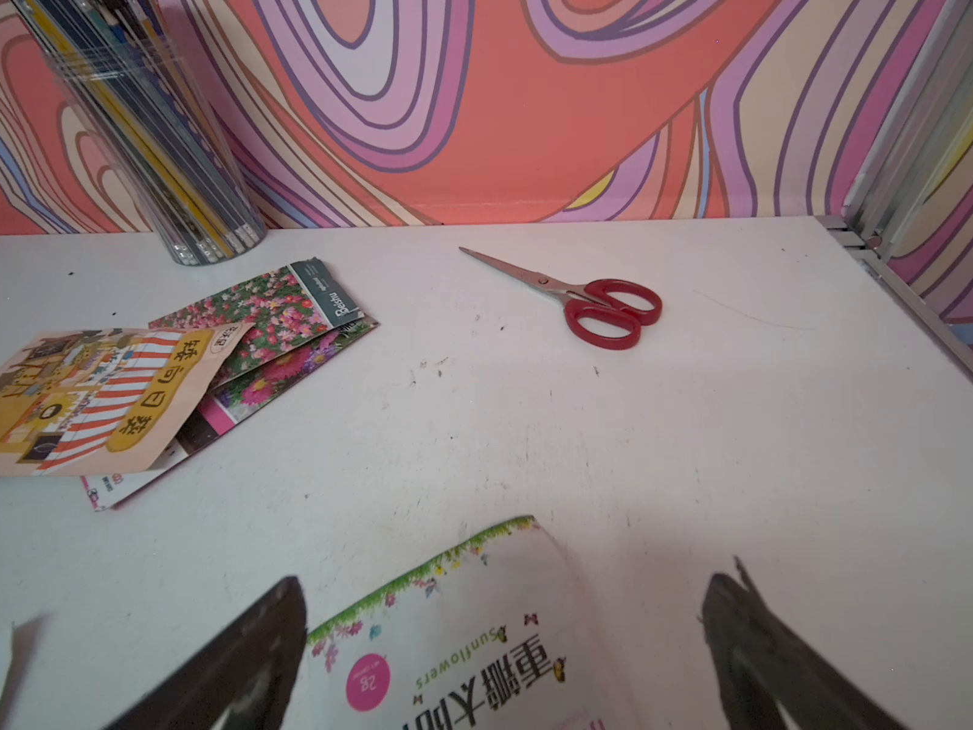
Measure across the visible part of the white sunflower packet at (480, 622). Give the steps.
Physical span ≈ 10.8 cm
Endpoints: (324, 622), (595, 622)
Span in the image = 595 - 324 = 271 px
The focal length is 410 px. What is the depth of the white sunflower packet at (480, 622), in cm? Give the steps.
Distance from the camera = focal length * physical span / span in the image = 410 * 10.8 / 271 = 16.3 cm
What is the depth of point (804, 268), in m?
0.315
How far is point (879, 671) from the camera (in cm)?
14.4
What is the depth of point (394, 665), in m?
0.152
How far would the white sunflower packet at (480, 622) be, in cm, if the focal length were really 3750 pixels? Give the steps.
Distance from the camera = focal length * physical span / span in the image = 3750 * 10.8 / 271 = 149.4 cm
